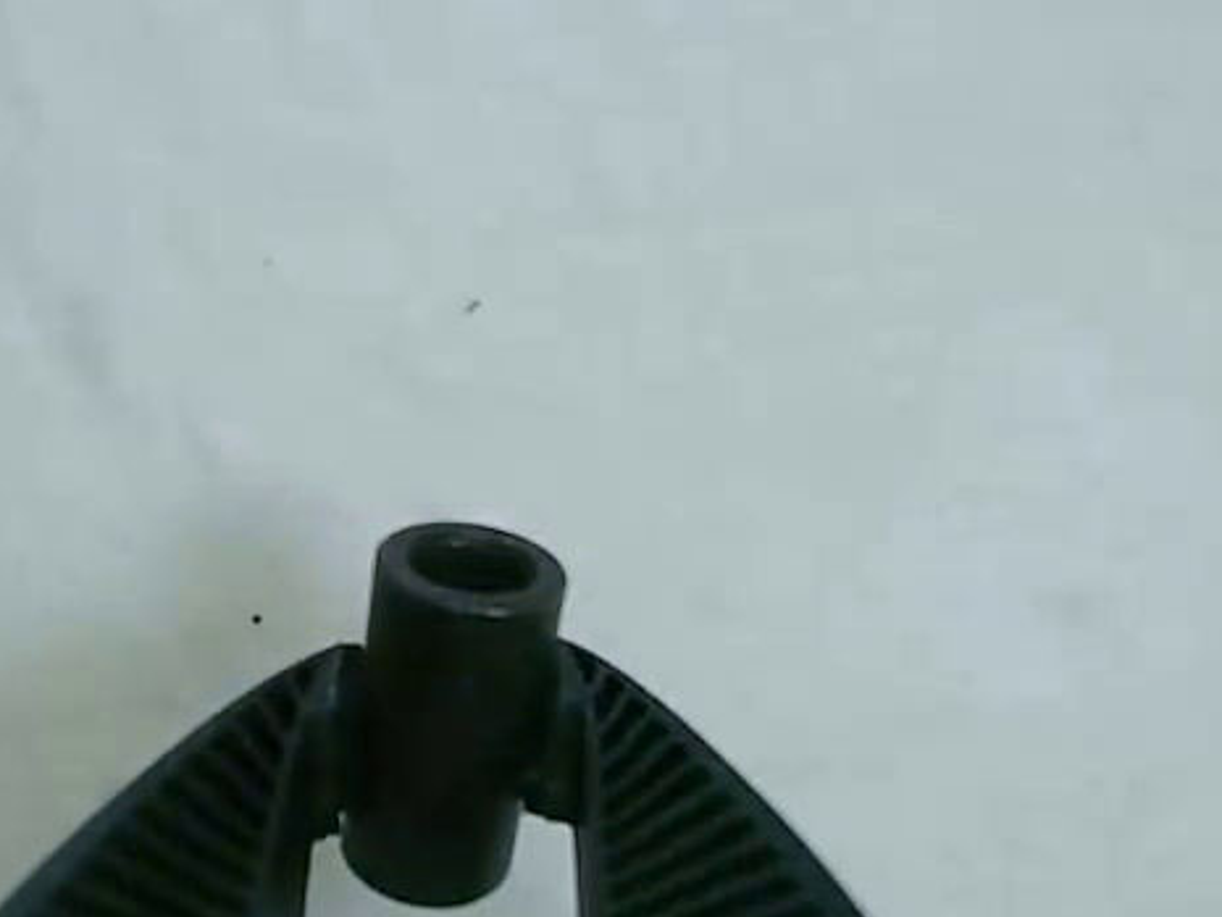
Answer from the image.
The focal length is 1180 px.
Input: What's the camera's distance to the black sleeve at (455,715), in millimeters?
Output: Maybe 117 mm.
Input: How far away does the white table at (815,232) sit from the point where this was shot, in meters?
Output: I'd say 0.161 m.
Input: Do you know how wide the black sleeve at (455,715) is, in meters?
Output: 0.023 m
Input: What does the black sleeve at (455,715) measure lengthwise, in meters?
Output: That's around 0.041 m.
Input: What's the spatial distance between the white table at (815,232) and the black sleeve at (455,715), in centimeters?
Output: Somewhere around 8.8 cm.
